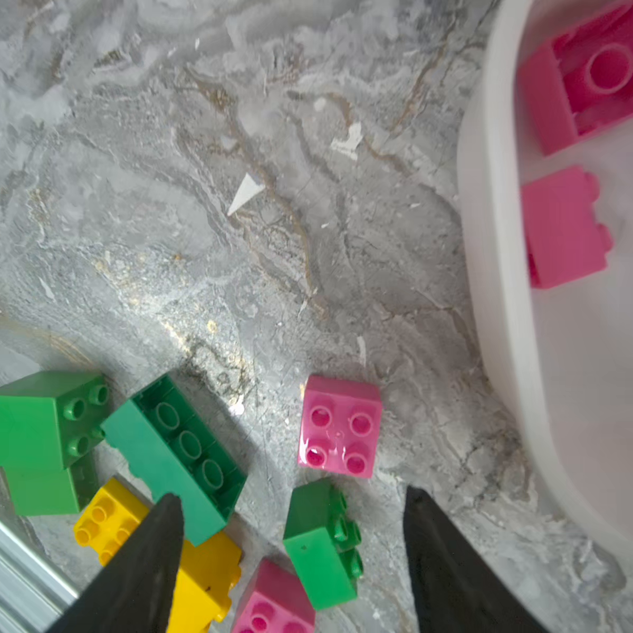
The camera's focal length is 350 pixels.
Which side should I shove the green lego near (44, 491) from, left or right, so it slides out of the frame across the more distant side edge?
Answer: Left.
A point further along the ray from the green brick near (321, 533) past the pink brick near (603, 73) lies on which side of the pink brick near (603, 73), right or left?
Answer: Right.
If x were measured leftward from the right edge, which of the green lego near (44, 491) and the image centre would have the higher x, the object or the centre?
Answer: The object.
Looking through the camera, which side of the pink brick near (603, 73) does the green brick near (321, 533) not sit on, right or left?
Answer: Right.
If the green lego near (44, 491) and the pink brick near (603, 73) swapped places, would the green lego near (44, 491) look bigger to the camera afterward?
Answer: Yes.
